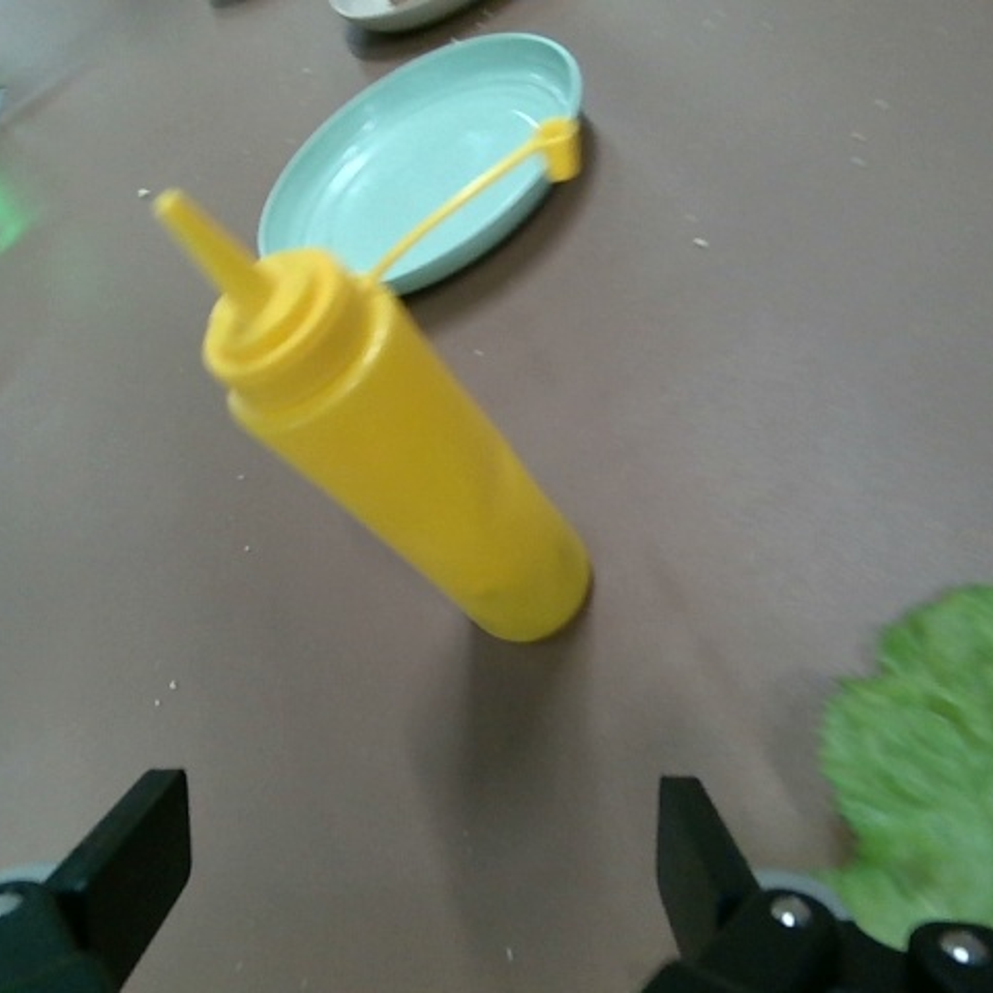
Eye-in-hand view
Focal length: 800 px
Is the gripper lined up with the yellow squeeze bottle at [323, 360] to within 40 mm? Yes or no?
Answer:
no
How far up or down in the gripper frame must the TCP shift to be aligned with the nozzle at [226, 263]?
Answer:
up 107 mm
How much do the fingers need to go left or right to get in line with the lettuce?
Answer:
right 133 mm
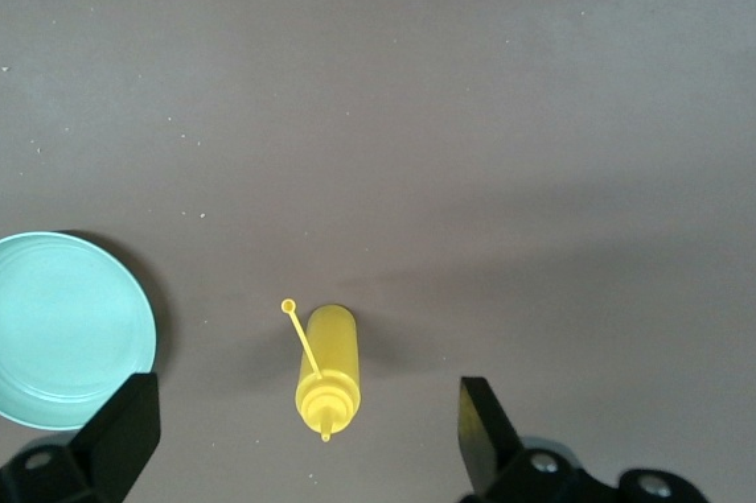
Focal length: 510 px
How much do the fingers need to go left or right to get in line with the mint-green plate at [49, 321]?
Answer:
left 280 mm
